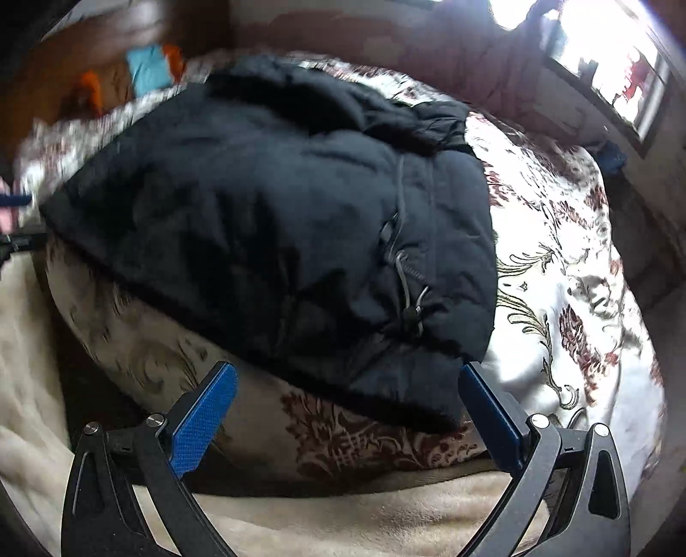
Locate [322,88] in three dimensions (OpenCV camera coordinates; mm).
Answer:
(-35, -311, 318)

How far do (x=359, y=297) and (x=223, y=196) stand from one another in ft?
0.454

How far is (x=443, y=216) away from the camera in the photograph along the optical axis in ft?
0.781

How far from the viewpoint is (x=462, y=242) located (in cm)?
21.7

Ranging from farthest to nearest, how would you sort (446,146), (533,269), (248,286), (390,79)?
1. (390,79)
2. (446,146)
3. (533,269)
4. (248,286)

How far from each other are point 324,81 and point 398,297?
1.243ft

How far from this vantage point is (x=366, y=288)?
177mm

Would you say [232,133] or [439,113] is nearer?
[232,133]

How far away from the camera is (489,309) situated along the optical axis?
0.188 m

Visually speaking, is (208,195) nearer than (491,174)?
Yes

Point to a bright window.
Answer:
(600,56)

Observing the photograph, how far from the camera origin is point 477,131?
48.0 cm

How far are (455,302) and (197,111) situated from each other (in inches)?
17.59

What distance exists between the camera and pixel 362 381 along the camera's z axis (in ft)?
0.520

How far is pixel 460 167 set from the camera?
1.000ft

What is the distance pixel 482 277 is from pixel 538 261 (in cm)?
15.0

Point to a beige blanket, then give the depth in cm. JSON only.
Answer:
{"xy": [343, 514], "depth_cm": 13.5}

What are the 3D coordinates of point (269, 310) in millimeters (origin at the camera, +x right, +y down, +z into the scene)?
(-48, 13, 164)

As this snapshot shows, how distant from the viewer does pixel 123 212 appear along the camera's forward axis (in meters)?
0.195
